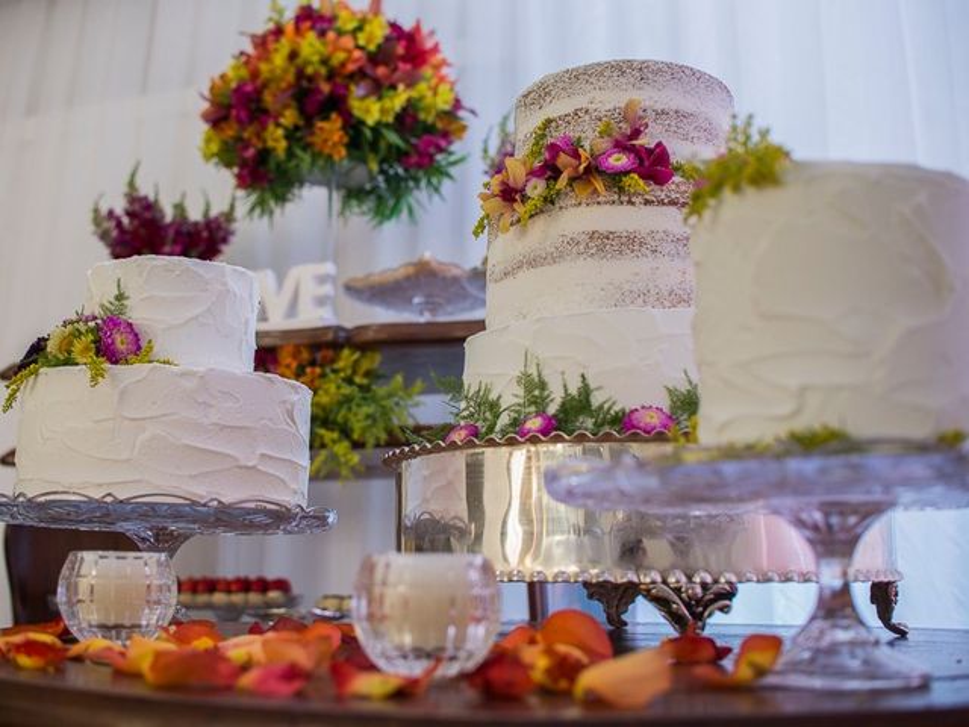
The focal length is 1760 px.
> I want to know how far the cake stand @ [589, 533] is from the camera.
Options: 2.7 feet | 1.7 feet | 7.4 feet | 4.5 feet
4.5 feet
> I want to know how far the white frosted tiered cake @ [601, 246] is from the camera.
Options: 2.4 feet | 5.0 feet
5.0 feet
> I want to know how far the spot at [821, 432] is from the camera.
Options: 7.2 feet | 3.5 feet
3.5 feet
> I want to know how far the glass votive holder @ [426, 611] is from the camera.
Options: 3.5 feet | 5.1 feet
3.5 feet
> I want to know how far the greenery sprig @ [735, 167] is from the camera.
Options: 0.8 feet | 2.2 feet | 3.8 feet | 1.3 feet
3.8 feet
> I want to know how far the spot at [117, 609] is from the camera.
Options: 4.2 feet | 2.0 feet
4.2 feet
